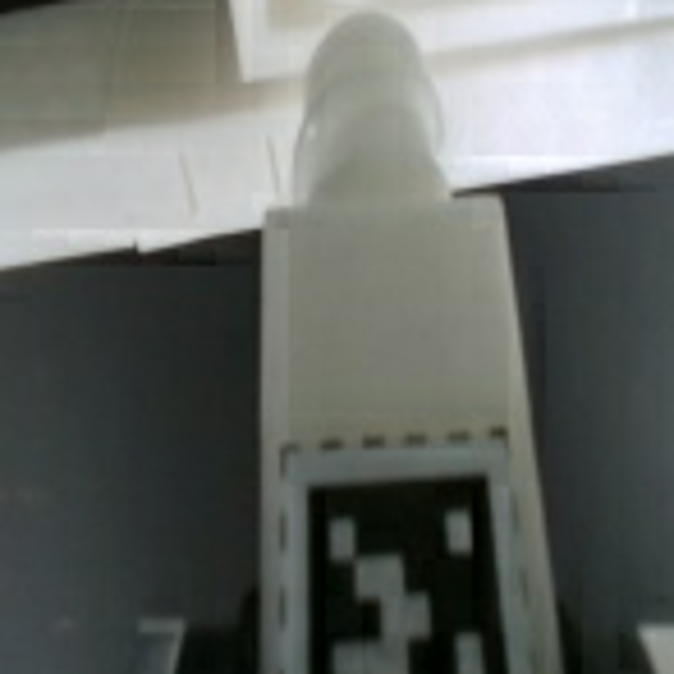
Q: Pixel (648, 135) is less than 30 cm from camera, true?
1. Yes
2. No
A: 1
Q: Does pixel (93, 231) or pixel (194, 259) sit farther from the camera?
1. pixel (194, 259)
2. pixel (93, 231)
A: 1
Q: Check the photo: how much farther is pixel (570, 204) than pixel (185, 194)?
1. 4.3 cm
2. 14.4 cm
3. 7.8 cm
4. 2.3 cm
A: 1
Q: Tell me how far into the scene pixel (144, 598) sits, measured from the camera.
1. 49.2 cm
2. 31.3 cm
A: 2
Q: Tell me the distance from the viewpoint to pixel (144, 359).
1. 24.2 cm
2. 12.7 cm
A: 1
